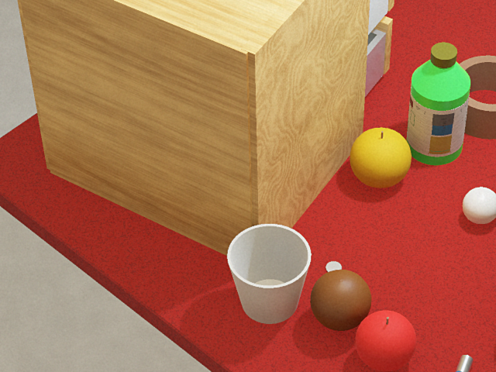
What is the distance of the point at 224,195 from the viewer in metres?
1.590

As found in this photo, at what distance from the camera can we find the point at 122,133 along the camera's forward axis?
5.315 feet

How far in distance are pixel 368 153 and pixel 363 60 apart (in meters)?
0.108

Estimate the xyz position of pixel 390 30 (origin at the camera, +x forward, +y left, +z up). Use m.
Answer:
(1.798, -0.177, 0.193)

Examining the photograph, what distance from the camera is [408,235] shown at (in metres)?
1.681

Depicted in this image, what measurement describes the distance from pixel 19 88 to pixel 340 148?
1.585 metres

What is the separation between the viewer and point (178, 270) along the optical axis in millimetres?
1653

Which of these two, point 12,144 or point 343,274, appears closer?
point 343,274

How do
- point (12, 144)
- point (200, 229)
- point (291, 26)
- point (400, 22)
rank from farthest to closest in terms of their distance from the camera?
point (400, 22)
point (12, 144)
point (200, 229)
point (291, 26)

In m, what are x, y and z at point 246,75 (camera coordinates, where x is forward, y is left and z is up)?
(1.435, 0.002, 0.109)

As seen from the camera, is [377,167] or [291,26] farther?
[377,167]

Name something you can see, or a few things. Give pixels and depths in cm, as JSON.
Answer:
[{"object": "cup", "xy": [269, 266], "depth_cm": 162.4}, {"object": "bottle", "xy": [438, 108], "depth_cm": 168.6}]

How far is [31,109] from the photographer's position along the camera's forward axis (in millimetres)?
3140

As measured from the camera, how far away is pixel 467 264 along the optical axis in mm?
1650

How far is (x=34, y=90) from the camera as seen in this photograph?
1668mm

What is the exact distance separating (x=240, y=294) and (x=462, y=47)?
0.526 meters

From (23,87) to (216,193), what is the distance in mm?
1673

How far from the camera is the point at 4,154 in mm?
1783
